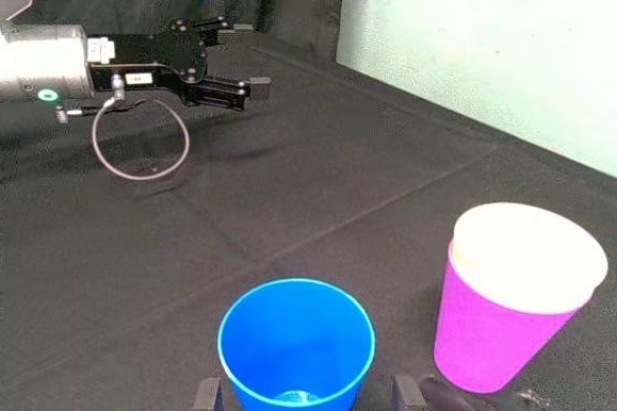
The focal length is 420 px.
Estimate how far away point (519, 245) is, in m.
0.193
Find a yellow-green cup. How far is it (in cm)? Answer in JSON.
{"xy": [529, 257], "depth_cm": 18.7}
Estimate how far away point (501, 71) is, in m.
0.713
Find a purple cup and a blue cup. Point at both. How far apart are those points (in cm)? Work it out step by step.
Purple cup: pixel (489, 335), depth ≈ 19.7 cm
Blue cup: pixel (297, 357), depth ≈ 22.4 cm
Difference in the image plane ≈ 9.1 cm
Depth difference = 22.4 − 19.7 = 2.7 cm
Distance = √(difference in the image plane² + depth difference²) = √(9.1² + 2.7²) = 9.5 cm
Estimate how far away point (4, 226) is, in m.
0.366
